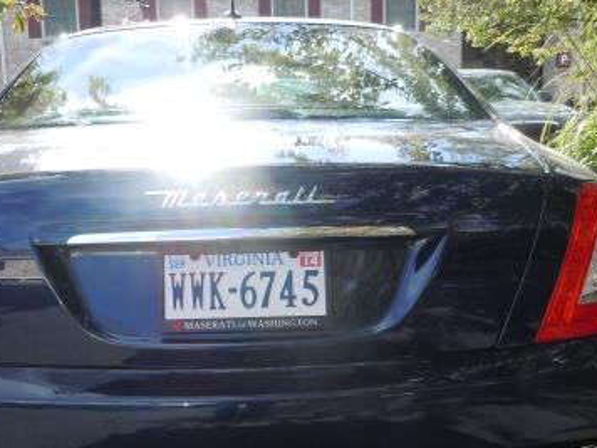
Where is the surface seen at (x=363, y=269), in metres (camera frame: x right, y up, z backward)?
(0.14, -0.10, -1.98)

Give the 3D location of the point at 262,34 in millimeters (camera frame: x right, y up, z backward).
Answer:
(-127, 662, -3348)

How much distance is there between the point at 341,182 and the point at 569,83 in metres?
5.54

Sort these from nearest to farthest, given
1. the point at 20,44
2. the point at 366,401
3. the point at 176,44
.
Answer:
1. the point at 366,401
2. the point at 176,44
3. the point at 20,44

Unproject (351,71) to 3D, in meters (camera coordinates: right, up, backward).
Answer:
(0.17, 0.50, -3.12)

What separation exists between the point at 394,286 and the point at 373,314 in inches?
3.0

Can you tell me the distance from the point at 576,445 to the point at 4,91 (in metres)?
2.10

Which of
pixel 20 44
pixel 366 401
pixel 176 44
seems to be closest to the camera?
pixel 366 401

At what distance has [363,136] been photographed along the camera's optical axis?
7.85 ft

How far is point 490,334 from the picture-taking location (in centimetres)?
201

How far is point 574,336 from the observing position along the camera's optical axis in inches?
81.4

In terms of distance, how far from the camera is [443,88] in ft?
10.3

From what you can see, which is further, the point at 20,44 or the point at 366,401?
the point at 20,44

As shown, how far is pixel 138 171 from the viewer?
79.6 inches

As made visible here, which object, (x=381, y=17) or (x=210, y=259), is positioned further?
(x=381, y=17)

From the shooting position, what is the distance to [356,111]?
281 cm

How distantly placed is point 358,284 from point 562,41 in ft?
20.2

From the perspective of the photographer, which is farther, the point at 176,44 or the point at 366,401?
the point at 176,44

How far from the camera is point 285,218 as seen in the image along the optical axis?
1956mm

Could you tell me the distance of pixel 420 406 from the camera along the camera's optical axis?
75.5 inches

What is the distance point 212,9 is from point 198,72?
29.3 meters

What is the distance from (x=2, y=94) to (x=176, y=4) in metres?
29.7

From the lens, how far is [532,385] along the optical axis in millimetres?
1988
